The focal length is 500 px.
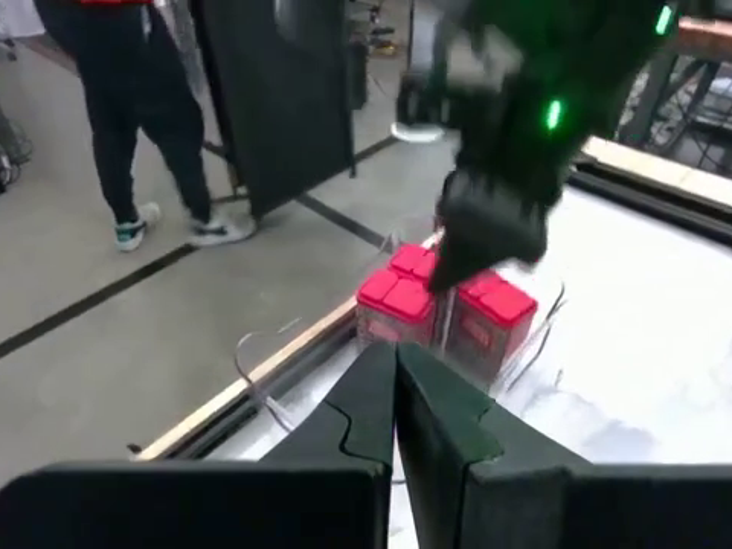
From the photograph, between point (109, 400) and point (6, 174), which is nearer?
point (109, 400)

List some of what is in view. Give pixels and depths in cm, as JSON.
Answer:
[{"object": "boxes", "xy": [485, 317], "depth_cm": 42.9}]

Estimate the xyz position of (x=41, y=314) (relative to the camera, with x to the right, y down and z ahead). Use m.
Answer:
(-1.189, 0.148, 1.762)

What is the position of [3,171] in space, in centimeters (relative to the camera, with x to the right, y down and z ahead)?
(-185.4, -52.7, 245.5)

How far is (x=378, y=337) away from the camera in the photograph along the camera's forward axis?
467 mm

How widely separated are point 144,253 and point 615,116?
206.6 centimetres

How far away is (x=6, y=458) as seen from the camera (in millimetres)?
1338

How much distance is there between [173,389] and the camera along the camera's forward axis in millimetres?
1516

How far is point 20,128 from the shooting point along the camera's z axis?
2.942 metres

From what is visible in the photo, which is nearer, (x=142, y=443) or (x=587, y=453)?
(x=587, y=453)

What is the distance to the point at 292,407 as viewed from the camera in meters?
0.452

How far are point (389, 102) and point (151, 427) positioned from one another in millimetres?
2523

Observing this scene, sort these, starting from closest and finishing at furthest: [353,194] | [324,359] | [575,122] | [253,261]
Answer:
[575,122], [324,359], [253,261], [353,194]

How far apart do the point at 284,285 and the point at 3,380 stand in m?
0.969

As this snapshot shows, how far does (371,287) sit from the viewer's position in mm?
449

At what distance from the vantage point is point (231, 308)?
5.875 ft

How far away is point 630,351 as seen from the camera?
505mm

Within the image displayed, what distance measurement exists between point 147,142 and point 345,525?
317.0 cm
